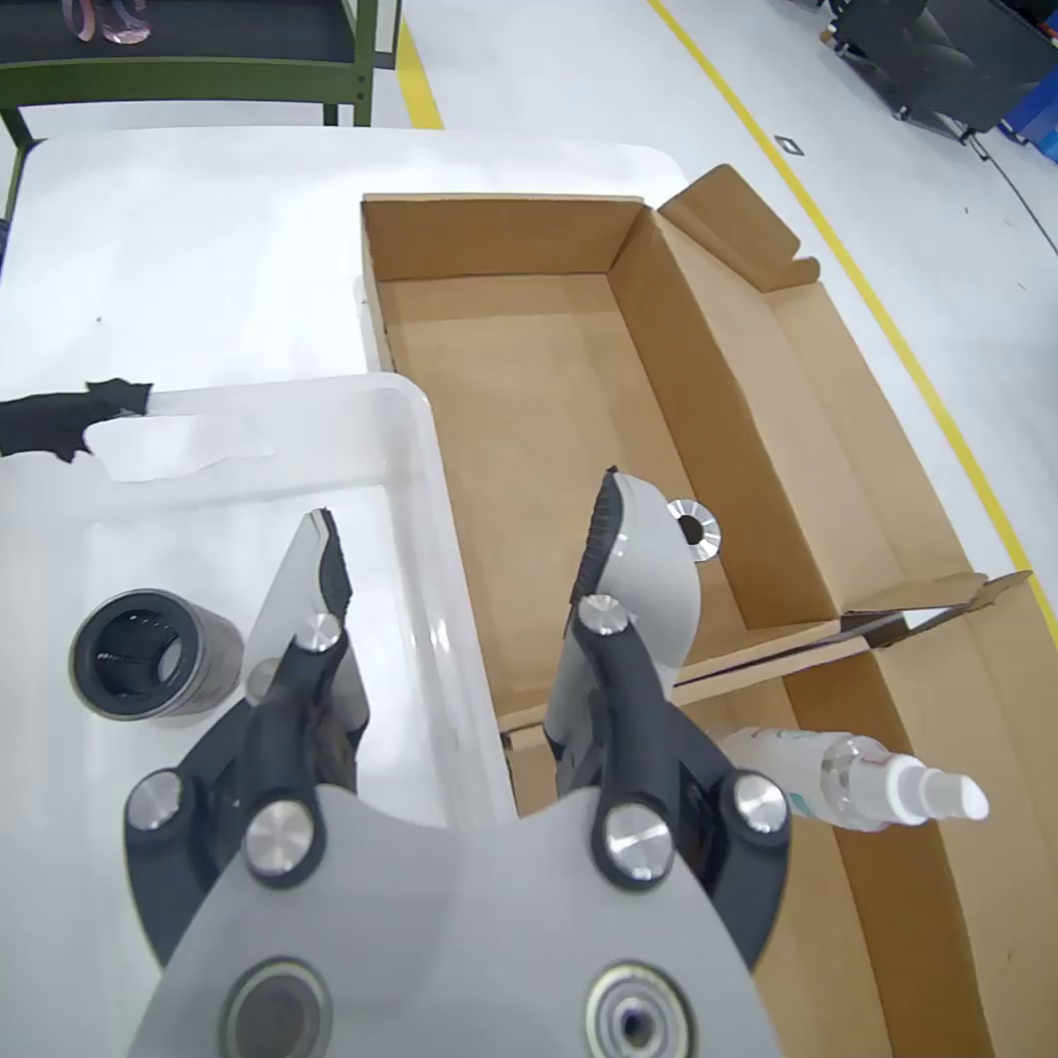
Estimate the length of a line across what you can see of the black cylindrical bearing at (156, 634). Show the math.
Real size ≈ 5.0 cm
Edge pixels: (156, 590), (156, 717)
Size in pixels = 717 - 590 = 127 px
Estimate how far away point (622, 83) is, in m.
1.770
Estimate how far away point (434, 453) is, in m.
0.213
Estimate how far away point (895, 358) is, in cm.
149.0
